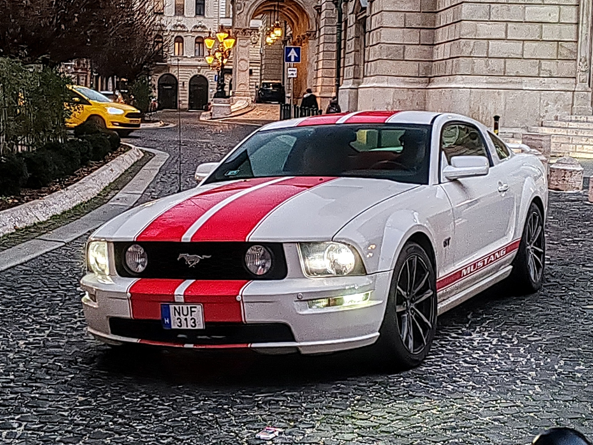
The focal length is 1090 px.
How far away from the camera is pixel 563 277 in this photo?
908 cm

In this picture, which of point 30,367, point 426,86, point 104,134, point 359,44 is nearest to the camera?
point 30,367

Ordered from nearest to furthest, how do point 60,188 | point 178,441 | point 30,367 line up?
point 178,441
point 30,367
point 60,188

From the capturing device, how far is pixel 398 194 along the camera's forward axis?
6.30 metres

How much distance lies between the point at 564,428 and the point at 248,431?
2.47 meters

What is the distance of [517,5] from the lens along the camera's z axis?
93.8ft

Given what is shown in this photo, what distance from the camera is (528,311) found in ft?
25.0

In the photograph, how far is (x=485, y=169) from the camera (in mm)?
6884

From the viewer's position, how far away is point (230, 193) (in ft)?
21.1

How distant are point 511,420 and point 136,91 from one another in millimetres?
48292

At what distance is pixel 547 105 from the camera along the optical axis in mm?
28402

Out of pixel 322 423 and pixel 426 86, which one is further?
pixel 426 86

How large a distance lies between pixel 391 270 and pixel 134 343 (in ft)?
4.63

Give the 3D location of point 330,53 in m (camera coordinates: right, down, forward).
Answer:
(1.52, -7.51, 48.58)

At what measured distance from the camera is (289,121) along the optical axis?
25.3ft

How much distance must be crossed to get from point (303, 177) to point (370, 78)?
2784 cm

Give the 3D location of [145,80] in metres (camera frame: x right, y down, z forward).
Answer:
(-7.89, -7.41, 57.03)

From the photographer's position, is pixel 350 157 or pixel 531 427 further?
pixel 350 157

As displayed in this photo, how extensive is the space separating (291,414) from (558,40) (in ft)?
82.2

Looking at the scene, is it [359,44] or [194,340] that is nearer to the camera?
[194,340]

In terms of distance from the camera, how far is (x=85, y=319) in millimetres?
6735

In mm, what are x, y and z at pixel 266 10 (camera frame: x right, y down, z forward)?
(-1857, -13030, 67021)

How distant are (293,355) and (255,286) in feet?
3.01
